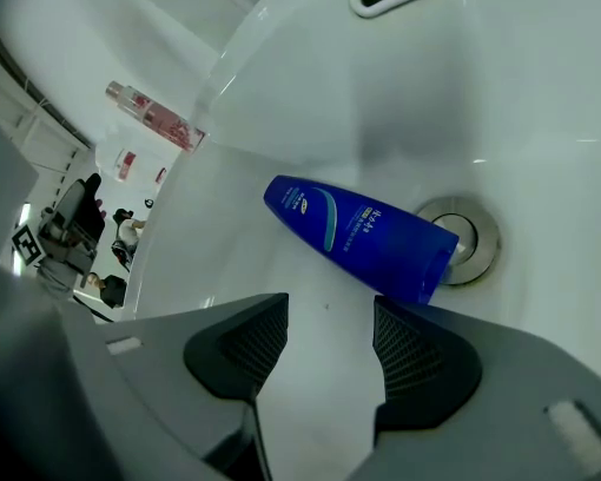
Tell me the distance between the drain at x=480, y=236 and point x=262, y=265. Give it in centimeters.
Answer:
Approximately 19.5 cm.
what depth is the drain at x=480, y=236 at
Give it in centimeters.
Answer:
Approximately 8.1 cm.
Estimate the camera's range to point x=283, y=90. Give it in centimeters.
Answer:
Approximately 12.6 cm.
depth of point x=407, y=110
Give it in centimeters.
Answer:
Approximately 8.8 cm.
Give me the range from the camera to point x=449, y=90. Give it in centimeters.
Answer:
Approximately 6.0 cm.
